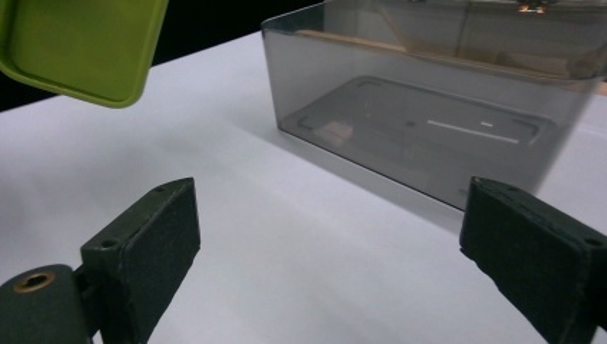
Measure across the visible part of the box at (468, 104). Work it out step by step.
Physical size ≈ 21.7 cm
Opposite edges: (274, 104), (584, 104)
Size in the image = 584 − 274 = 310 px
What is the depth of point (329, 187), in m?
0.24
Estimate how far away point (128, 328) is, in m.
0.06
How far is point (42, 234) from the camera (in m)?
0.22
